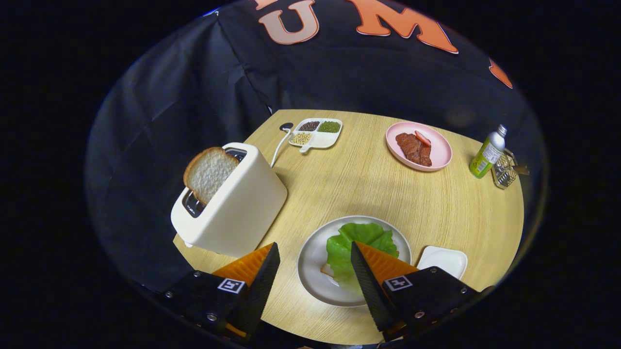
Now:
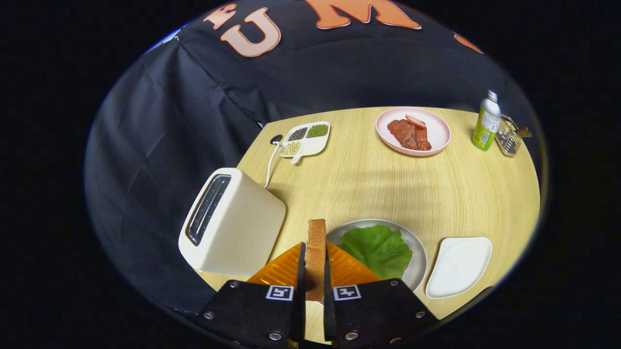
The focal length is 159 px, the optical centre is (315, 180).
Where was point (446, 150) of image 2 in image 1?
[444, 170]
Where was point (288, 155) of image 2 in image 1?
[297, 144]
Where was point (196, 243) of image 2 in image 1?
[194, 214]
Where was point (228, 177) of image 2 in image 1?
[241, 152]
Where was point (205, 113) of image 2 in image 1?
[220, 88]
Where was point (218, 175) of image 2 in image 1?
[230, 148]
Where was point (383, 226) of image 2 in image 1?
[377, 225]
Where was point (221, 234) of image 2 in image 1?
[225, 208]
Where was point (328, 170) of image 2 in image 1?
[333, 166]
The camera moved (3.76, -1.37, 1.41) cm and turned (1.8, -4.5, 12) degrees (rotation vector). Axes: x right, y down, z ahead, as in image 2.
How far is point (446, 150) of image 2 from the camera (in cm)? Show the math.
Match in image 1: (444, 170)
Lens distortion: too large to triangulate
Depth by eye ≈ 27.6 cm
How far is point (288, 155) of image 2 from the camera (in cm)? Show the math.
Match in image 1: (297, 144)
Lens distortion: too large to triangulate
Depth by eye ≈ 46.0 cm
